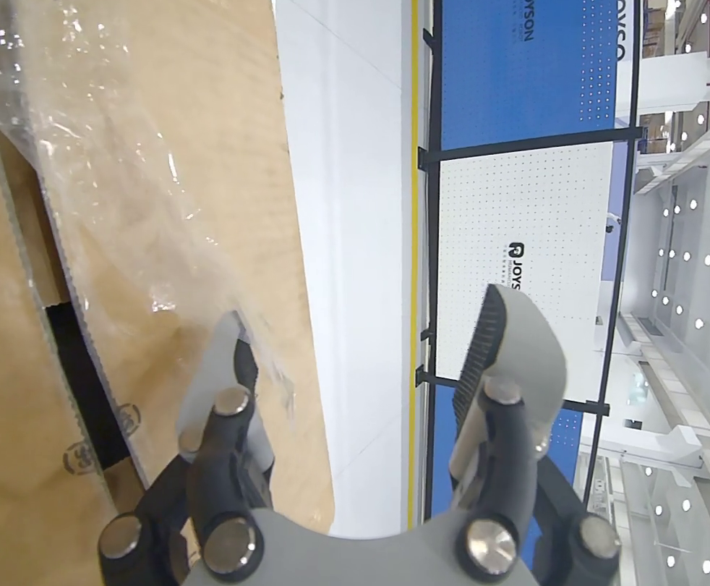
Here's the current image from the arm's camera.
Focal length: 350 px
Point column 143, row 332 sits 0.119 m from the camera.
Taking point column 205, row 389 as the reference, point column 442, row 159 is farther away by 2.169 m.
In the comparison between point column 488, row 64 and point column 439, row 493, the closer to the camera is point column 488, row 64.
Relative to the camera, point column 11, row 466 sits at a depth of 0.088 m.
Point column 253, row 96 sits 0.160 m from the camera.
